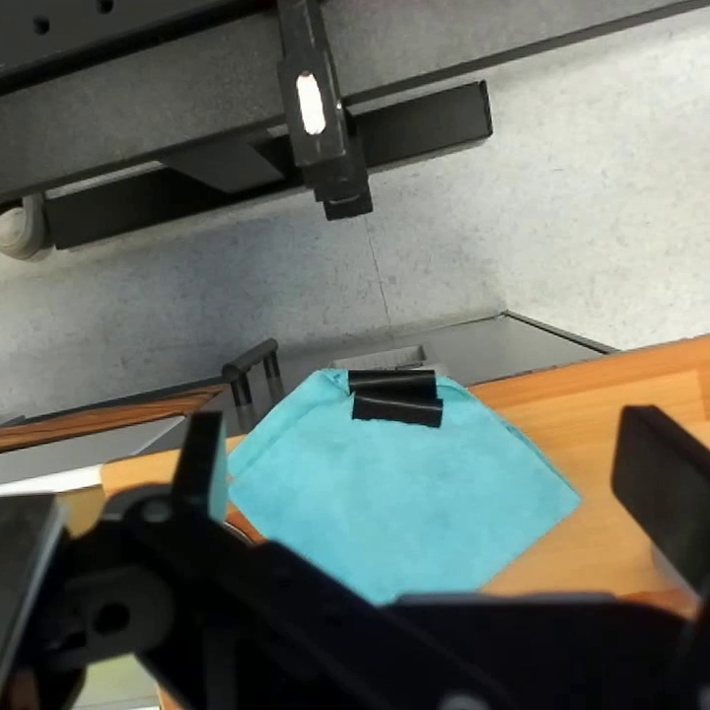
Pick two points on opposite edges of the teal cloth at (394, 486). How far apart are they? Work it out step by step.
Real span ≈ 15.9 cm
Endpoints: (296, 388), (488, 580)
Span in the image = √((488 - 296)² + (580 - 388)²) = 272 px
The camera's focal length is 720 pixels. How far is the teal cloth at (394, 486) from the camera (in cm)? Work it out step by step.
Depth = focal length · real span / span in the image = 720 · 15.9 / 272 = 42.1 cm
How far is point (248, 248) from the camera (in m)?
1.059
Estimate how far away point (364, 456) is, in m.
0.423
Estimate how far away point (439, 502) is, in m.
0.422
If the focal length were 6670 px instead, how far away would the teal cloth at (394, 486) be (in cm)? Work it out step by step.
Depth = focal length · real span / span in the image = 6670 · 15.9 / 272 = 389.9 cm
